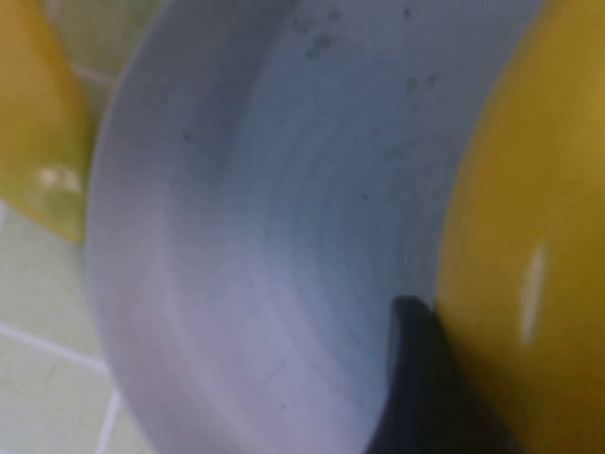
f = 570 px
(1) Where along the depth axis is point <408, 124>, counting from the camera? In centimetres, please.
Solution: 16.1
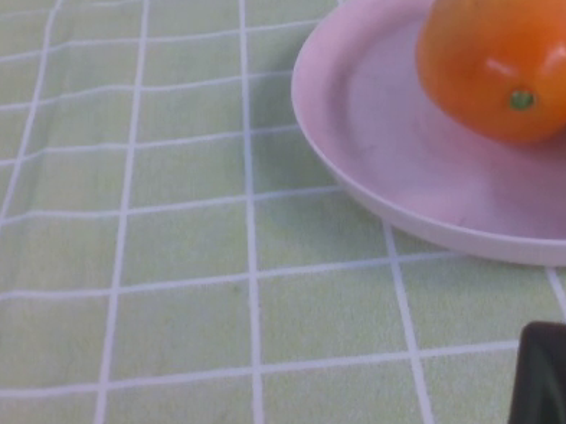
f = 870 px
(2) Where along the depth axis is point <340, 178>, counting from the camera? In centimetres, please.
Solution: 30.0
